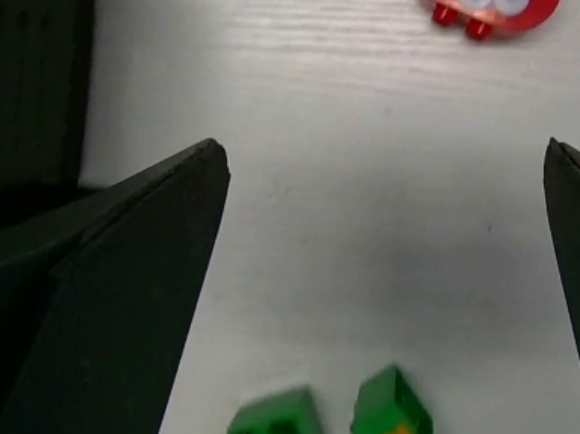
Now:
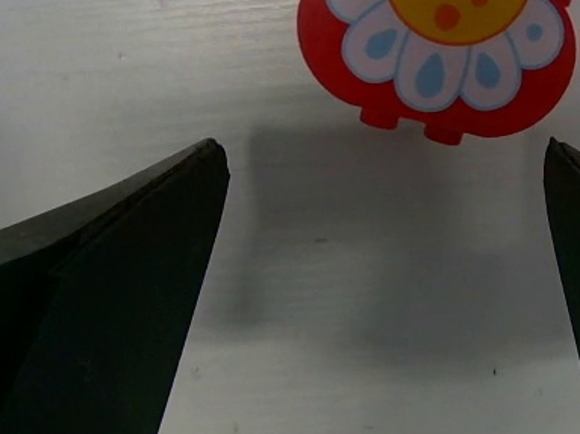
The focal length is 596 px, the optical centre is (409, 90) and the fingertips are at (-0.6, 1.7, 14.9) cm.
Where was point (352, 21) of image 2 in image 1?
out of view
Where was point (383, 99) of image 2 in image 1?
out of view
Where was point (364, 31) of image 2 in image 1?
out of view
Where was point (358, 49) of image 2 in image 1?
out of view
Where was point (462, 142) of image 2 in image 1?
[487, 42]
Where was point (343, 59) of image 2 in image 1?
out of view
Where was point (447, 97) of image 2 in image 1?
[485, 3]
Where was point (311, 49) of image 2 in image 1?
out of view
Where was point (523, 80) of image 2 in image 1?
[530, 0]
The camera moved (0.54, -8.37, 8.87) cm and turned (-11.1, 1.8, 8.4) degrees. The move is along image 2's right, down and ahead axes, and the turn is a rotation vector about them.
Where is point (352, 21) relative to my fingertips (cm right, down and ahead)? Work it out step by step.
Same point in image 1: out of view, so can't triangulate
Estimated depth ≈ 13.0 cm
Right of the camera = (x − centre x) × depth / focal length = (352 − 409) × 13.0 / 596 = -1.2 cm
Down from the camera = (y − centre y) × depth / focal length = (21 − 90) × 13.0 / 596 = -1.5 cm
From the fingertips = (right, down, depth) − fingertips = (-1.2, -1.5, 13.0) − (-0.6, 1.7, 14.9) = (-0.6, -3.2, -1.9) cm
Would closing now pinch that exact spot? no
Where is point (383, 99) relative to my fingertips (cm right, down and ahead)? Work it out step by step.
Same point in image 1: out of view, so can't triangulate
Estimated depth ≈ 13.4 cm
Right of the camera = (x − centre x) × depth / focal length = (383 − 409) × 13.4 / 596 = -0.6 cm
Down from the camera = (y − centre y) × depth / focal length = (99 − 90) × 13.4 / 596 = 0.2 cm
From the fingertips = (right, down, depth) − fingertips = (-0.6, 0.2, 13.4) − (-0.6, 1.7, 14.9) = (0.0, -1.5, -1.5) cm
Would closing now pinch that exact spot? no
